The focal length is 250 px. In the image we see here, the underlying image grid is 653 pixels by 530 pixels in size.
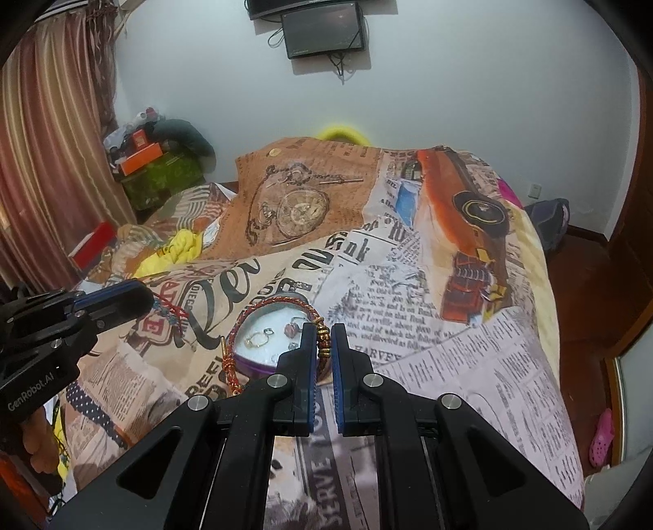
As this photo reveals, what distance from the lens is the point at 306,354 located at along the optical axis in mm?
95

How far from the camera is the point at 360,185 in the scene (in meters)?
0.549

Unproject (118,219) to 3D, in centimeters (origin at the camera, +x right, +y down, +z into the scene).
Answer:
(-145.8, -36.5, 139.1)

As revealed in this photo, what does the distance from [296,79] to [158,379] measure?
1446mm

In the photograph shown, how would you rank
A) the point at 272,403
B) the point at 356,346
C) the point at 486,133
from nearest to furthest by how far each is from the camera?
the point at 272,403, the point at 356,346, the point at 486,133

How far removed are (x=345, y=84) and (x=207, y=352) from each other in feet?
4.427

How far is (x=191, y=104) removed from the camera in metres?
1.288

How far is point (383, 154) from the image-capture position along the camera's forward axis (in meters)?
0.706

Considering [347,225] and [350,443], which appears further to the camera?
[347,225]

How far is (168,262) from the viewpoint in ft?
1.787

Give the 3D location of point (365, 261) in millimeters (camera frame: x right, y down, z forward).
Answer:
(69, -11, 369)

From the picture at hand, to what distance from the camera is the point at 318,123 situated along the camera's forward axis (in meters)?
1.253

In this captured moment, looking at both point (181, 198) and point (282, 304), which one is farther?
point (181, 198)

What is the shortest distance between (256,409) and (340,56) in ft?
4.671

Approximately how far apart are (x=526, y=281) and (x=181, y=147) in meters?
1.828

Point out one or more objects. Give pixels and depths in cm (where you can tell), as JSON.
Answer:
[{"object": "cord", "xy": [171, 311]}, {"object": "green box", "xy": [163, 171], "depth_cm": 129.0}, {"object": "monitor", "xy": [324, 29]}, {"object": "purple heart-shaped tin", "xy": [261, 364], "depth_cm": 20.6}, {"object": "red-and-gold braided bangle", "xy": [228, 357]}]

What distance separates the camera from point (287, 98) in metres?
1.175

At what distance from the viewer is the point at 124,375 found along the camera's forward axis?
0.224 meters
